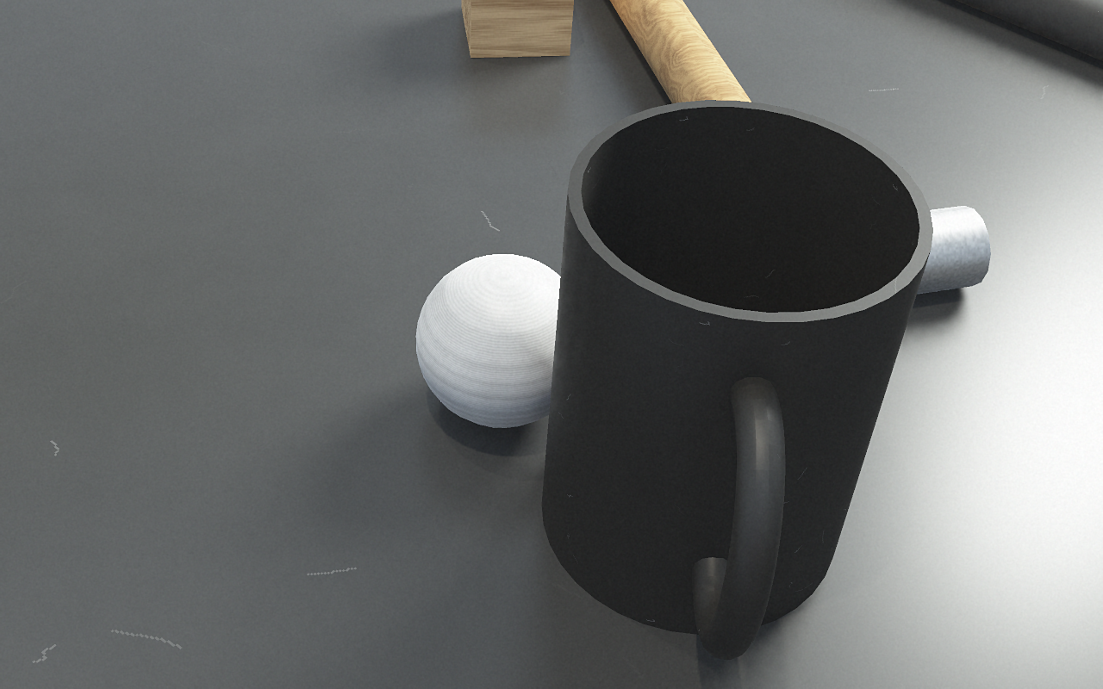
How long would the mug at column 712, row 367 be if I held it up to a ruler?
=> about 134 millimetres
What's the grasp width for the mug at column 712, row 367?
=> about 79 millimetres
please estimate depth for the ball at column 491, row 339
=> about 367 millimetres
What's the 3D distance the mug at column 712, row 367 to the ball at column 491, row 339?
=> about 93 millimetres
